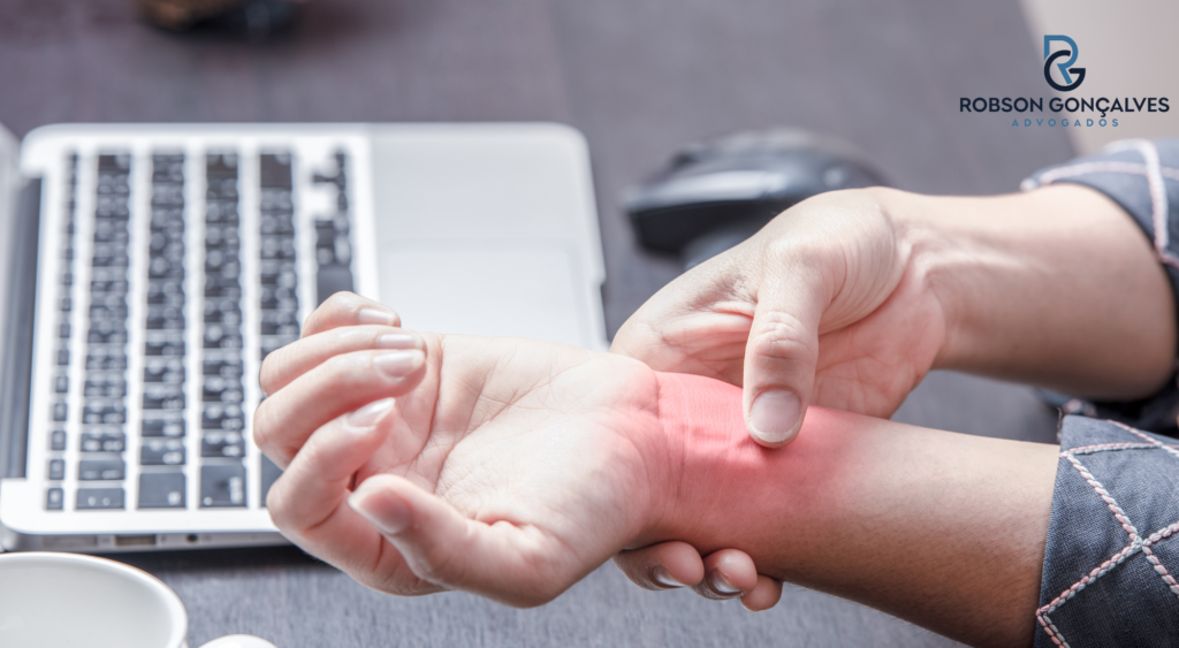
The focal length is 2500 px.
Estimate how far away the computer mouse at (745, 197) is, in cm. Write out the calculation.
Edge pixels: (639, 244), (854, 150)
Physical span ≈ 9.3 cm
Apparent span = sqrt((854 - 639)^2 + (244 - 150)^2) = 235 px
Distance from the camera = focal length * physical span / apparent span = 2500 * 9.3 / 235 = 98.9 cm
